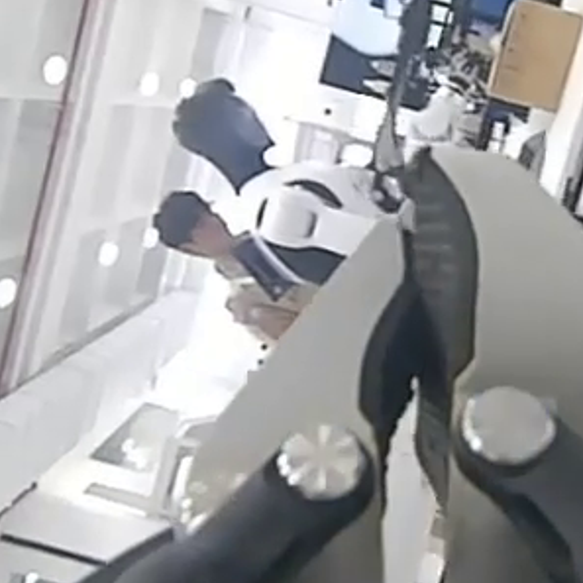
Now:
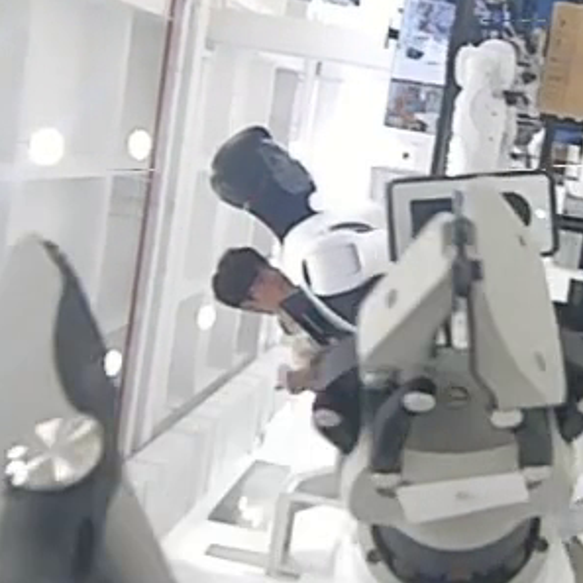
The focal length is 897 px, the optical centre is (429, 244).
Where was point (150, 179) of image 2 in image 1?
[62, 106]
